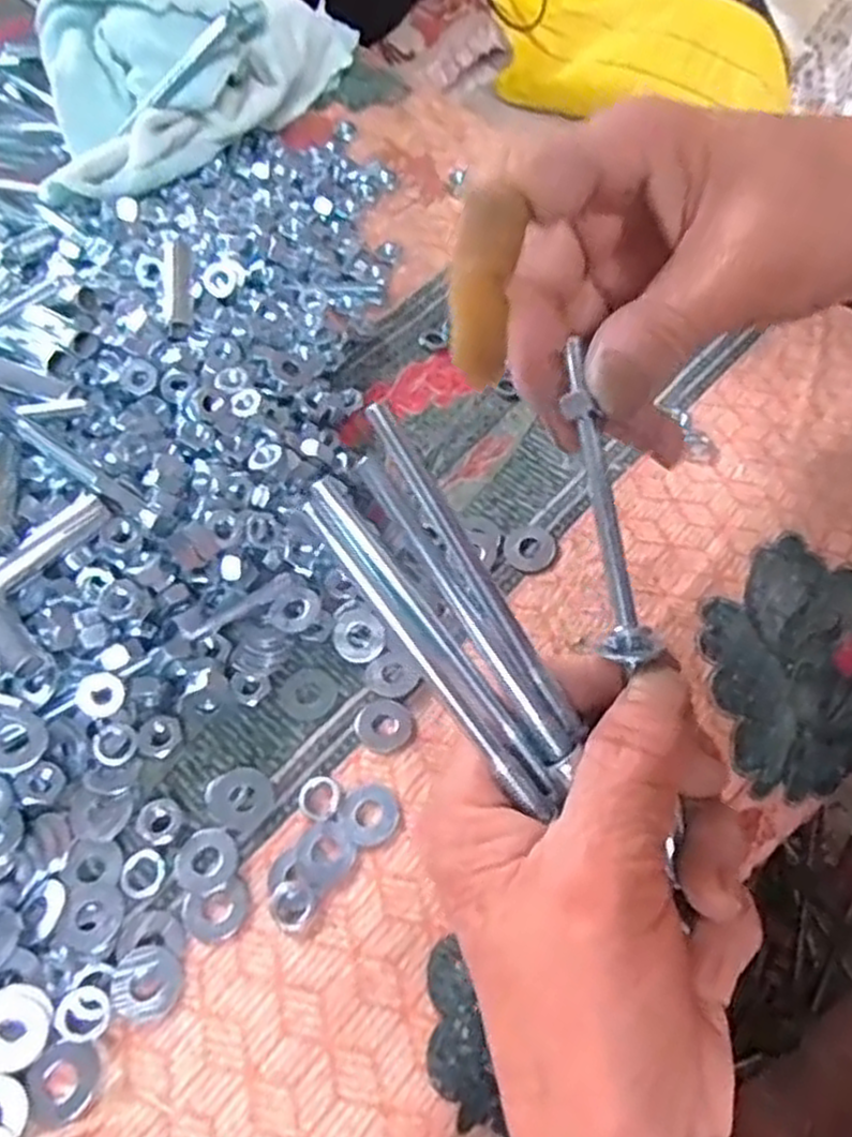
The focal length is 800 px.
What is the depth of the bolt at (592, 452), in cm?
21.3
